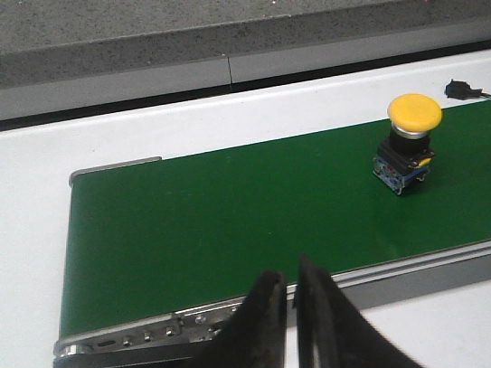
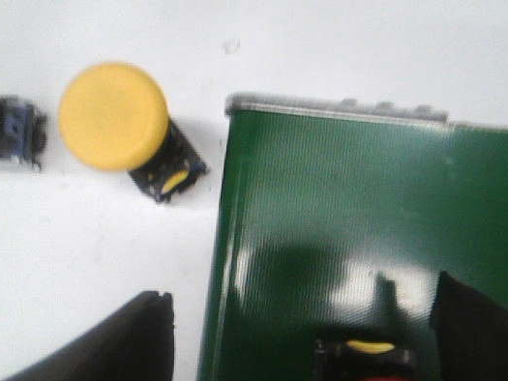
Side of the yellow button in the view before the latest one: right.
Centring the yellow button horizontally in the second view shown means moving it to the right.
